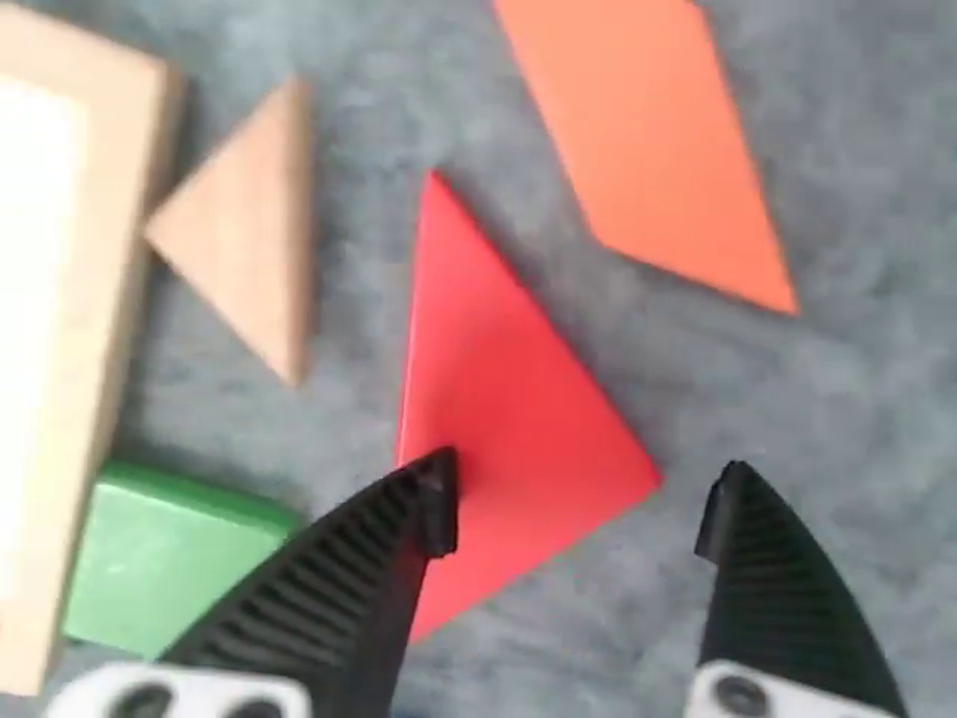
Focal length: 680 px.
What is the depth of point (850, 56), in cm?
10.3
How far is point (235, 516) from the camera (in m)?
0.122
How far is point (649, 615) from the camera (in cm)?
13.7
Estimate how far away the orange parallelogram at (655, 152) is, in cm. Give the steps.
Real span ≈ 2.5 cm
Edge pixels: (575, 187), (737, 117)
Span in pixels = √((737 − 575)² + (187 − 117)²) = 176 px
Depth = focal length × real span ÷ span in pixels = 680 × 2.5 ÷ 176 = 9.7 cm
